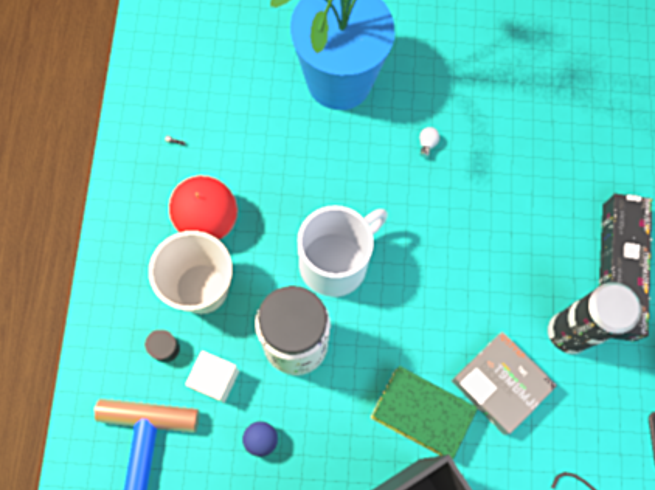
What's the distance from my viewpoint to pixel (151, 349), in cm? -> 76.1 cm
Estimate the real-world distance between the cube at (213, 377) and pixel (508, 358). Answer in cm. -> 33.5 cm
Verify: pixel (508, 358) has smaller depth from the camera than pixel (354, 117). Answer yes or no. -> yes
